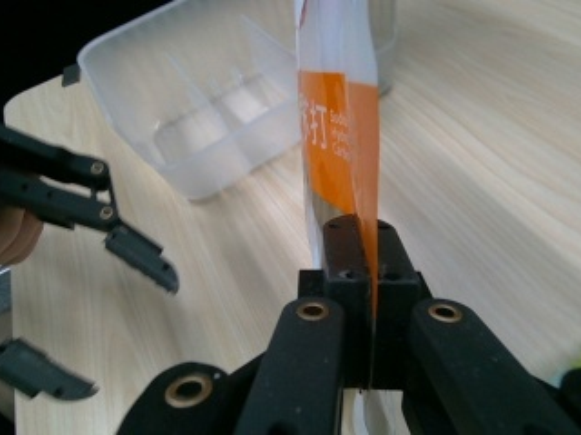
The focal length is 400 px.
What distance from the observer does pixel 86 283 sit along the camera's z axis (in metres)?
0.305

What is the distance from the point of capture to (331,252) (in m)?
0.087

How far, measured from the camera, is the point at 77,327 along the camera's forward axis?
0.928ft

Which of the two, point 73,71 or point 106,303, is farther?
point 73,71

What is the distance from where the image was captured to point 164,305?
27.7 centimetres

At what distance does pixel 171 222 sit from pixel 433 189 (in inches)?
8.01

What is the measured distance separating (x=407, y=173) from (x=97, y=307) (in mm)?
246

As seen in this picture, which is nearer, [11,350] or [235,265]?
[11,350]

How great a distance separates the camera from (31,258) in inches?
13.23

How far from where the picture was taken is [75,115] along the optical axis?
17.85 inches

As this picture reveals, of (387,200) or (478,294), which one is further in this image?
(387,200)

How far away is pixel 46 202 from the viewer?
0.180 meters

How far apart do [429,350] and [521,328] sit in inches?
7.36

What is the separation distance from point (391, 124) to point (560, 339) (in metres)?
0.202

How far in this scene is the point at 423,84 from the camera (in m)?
0.351

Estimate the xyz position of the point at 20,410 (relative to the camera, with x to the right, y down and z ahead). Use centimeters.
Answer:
(-16.7, 12.0, 25.5)

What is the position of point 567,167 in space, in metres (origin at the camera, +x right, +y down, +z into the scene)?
(0.194, -0.035, 0.263)
